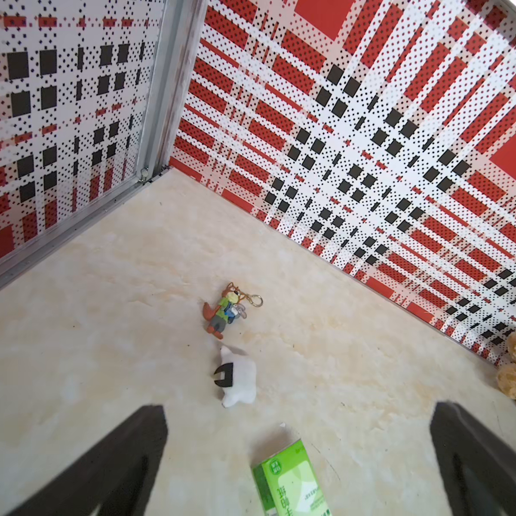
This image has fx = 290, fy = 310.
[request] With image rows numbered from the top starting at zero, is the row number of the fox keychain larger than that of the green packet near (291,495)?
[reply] no
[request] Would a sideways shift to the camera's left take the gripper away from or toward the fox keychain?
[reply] toward
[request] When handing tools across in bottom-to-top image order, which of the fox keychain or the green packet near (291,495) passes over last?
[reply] the fox keychain
